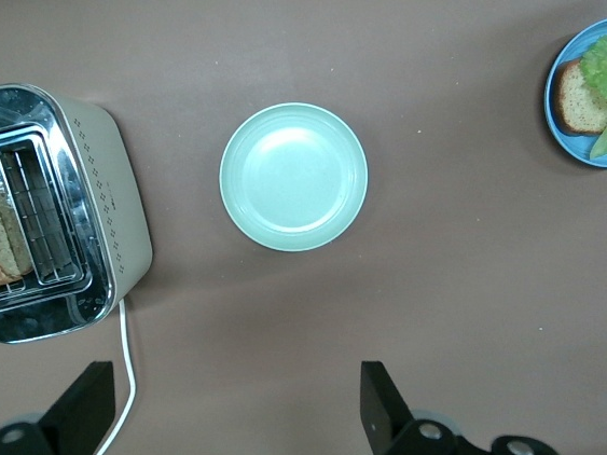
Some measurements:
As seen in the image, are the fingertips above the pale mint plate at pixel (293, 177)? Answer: no
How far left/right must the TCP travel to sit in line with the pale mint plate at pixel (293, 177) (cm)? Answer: right by 4.9
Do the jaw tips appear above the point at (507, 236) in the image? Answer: no
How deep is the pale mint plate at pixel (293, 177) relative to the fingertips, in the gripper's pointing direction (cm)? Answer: 42.0
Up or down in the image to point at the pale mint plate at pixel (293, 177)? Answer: up
